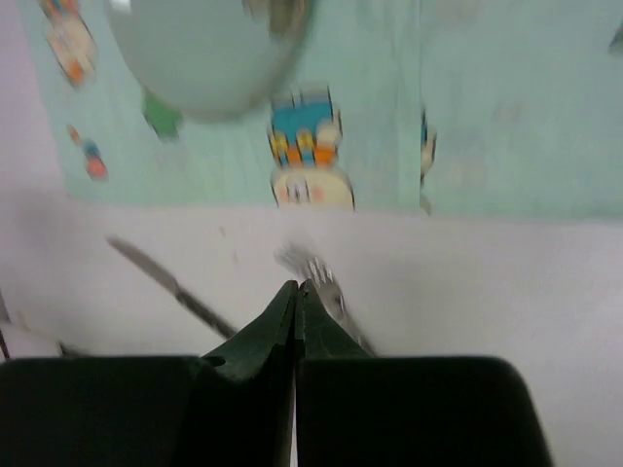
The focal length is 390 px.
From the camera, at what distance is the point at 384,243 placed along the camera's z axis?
276 millimetres

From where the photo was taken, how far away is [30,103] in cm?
42.7

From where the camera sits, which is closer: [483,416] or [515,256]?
[483,416]

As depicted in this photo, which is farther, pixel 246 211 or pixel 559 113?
pixel 246 211

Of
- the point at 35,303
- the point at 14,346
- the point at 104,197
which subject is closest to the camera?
the point at 104,197

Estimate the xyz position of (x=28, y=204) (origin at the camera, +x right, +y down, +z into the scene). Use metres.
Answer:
(-0.370, -0.041, 0.494)

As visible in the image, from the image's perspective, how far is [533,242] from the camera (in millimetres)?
230

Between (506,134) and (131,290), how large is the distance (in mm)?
409

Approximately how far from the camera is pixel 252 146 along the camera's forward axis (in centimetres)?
30.4

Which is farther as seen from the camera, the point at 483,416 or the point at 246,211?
the point at 246,211

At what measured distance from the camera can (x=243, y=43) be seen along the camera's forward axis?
0.279m

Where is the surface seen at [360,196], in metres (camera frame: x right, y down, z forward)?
(0.034, -0.029, 0.274)

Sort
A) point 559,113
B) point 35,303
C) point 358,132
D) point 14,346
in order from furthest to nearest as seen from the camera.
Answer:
point 14,346 → point 35,303 → point 358,132 → point 559,113

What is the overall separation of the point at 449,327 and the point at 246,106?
22.2 centimetres

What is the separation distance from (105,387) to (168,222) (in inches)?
14.51

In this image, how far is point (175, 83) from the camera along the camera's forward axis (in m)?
0.320

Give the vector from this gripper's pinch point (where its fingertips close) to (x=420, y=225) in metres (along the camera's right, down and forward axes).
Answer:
(0.077, -0.027, 0.111)

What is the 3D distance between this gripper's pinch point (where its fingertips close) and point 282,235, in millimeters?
170

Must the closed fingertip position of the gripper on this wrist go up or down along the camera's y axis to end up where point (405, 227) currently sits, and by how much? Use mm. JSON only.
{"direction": "up", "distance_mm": 26}

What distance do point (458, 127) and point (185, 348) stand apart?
358 millimetres

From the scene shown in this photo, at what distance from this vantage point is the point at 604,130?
0.652 ft

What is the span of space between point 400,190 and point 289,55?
121mm

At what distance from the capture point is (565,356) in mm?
242

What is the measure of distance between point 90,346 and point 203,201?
0.337 meters

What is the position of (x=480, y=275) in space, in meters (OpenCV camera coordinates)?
(0.110, 0.026, 0.251)

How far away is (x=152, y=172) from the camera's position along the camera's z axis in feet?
1.206

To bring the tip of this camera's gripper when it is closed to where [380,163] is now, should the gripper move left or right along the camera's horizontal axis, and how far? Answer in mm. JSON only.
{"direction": "right", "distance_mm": 50}
